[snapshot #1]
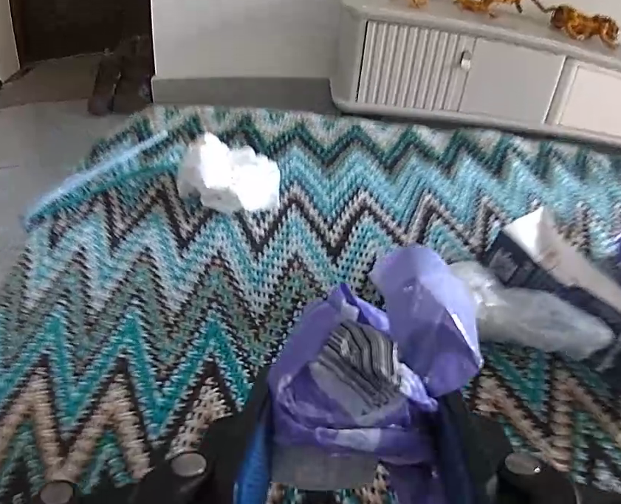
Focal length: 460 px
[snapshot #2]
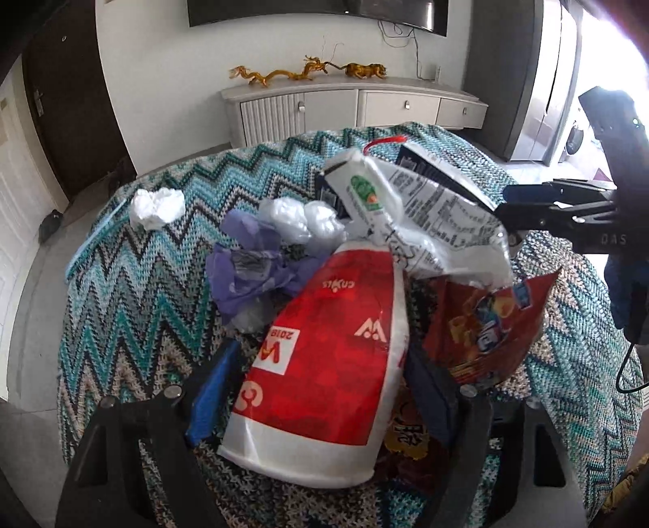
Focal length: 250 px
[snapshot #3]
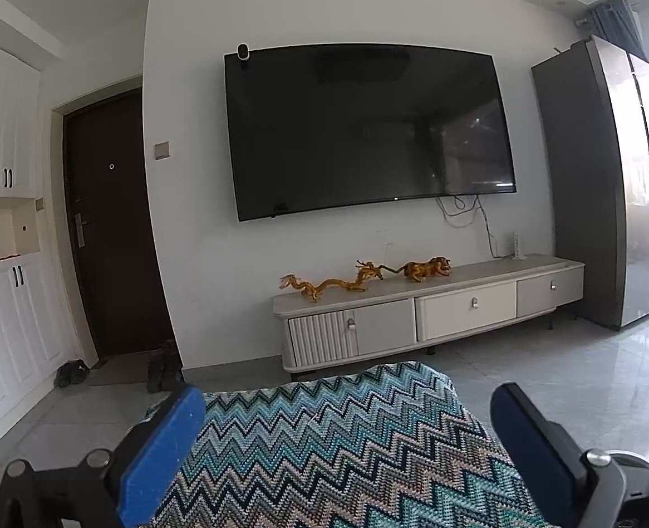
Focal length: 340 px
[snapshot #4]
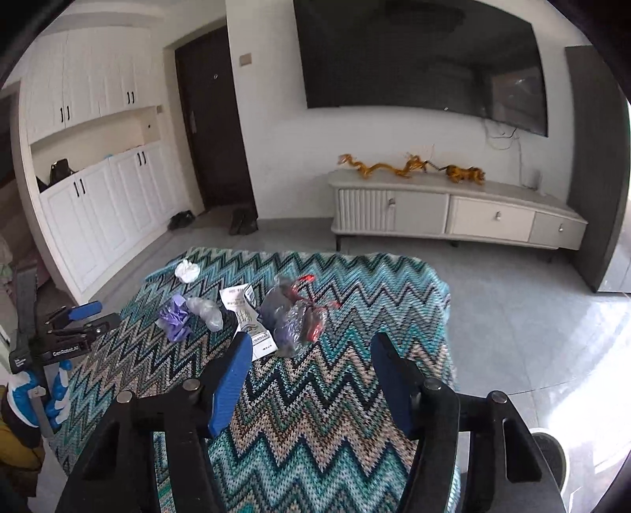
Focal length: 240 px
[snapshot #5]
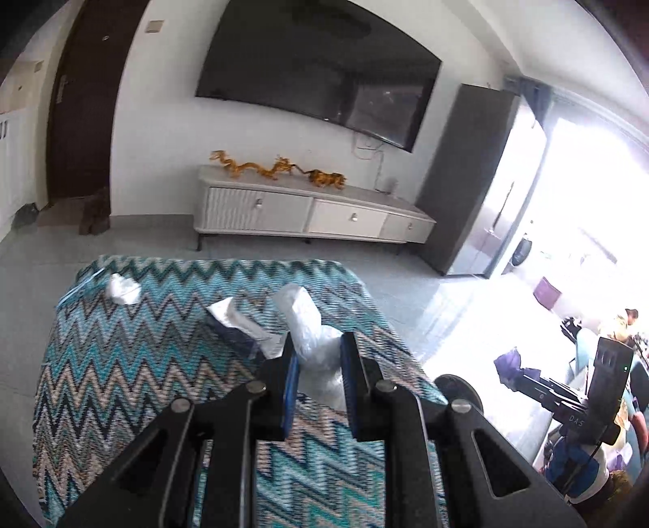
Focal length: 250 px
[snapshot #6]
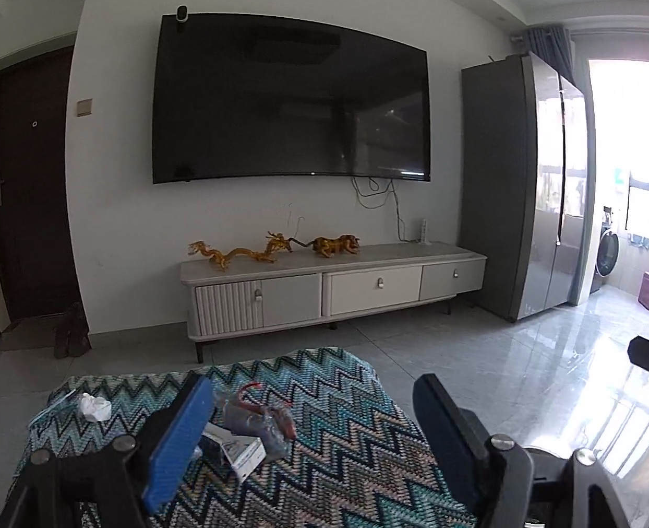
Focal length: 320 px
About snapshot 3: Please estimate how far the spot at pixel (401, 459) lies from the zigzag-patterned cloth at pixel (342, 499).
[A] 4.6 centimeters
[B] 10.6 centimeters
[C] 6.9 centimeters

B

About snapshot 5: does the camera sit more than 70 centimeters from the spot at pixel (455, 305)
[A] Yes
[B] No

A

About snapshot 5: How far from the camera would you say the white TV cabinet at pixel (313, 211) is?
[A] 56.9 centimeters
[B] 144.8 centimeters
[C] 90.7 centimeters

B

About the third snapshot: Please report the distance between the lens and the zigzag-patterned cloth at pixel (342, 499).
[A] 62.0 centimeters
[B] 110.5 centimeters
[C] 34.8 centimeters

C

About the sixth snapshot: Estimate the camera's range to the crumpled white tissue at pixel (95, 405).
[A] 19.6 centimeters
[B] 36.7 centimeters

B

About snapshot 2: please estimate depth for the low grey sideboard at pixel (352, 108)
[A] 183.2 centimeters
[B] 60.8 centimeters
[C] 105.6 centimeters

C

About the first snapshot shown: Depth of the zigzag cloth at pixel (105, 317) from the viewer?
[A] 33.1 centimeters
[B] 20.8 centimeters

B

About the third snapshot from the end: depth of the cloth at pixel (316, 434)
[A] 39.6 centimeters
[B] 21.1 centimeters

B

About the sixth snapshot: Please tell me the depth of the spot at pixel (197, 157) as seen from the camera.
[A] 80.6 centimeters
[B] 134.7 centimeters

B

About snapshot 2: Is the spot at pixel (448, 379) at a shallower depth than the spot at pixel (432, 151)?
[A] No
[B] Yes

B

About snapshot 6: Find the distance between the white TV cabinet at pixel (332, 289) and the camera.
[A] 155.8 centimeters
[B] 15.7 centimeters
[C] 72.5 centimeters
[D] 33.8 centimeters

A

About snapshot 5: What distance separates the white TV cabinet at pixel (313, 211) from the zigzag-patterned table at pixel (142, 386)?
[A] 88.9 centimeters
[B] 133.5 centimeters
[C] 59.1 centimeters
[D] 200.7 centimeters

B

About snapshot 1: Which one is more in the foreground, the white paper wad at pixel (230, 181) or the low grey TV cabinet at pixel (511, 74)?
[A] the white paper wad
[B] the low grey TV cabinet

A

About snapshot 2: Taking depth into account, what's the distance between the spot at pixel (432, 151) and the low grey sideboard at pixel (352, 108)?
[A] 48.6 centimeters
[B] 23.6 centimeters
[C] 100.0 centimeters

C

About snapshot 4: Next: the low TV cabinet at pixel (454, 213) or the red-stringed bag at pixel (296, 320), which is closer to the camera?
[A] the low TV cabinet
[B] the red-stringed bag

B

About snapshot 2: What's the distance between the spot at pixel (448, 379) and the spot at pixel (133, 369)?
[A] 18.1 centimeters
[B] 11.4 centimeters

A

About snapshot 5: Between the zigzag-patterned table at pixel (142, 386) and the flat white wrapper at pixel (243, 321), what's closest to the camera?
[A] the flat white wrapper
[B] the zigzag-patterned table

B

